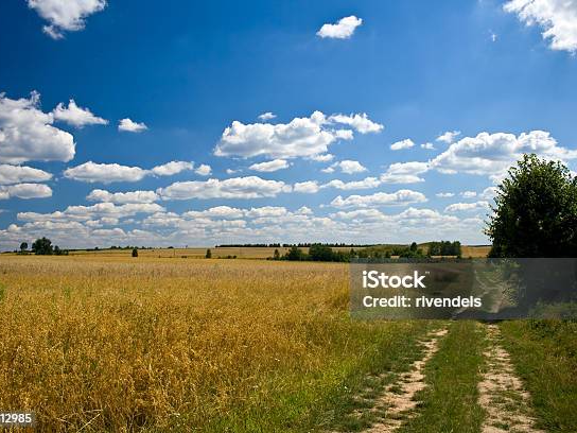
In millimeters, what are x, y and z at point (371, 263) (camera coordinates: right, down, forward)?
(6951, 3951, 39953)

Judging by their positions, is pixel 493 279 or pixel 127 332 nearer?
pixel 127 332

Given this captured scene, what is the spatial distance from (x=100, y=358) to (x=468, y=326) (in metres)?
16.8

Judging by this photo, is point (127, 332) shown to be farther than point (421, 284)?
No

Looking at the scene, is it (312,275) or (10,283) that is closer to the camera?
(10,283)

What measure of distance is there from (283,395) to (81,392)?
337 centimetres

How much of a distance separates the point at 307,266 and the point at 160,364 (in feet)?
162

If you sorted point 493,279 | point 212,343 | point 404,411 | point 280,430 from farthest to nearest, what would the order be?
point 493,279 → point 212,343 → point 404,411 → point 280,430

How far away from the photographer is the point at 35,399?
6879 mm

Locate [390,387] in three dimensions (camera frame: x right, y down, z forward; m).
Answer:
(2.11, 3.53, 9.84)

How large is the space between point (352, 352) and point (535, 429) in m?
5.50

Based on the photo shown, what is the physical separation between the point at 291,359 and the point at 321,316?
4.77m

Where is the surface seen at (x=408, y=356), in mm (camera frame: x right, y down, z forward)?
(3370, 3908, 13391)

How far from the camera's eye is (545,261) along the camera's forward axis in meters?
25.8

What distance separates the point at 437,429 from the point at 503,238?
24.2m

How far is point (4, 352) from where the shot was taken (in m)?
7.71

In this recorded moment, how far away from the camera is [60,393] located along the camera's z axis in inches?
284

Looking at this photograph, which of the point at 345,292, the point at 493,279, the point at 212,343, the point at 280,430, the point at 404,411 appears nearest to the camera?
the point at 280,430

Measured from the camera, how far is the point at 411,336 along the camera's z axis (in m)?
16.8

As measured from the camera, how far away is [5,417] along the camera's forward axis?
255 inches

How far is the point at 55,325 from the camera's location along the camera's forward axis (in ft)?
29.3

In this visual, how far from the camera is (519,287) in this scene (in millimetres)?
26243

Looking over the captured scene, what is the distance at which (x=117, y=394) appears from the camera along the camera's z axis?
24.4 ft
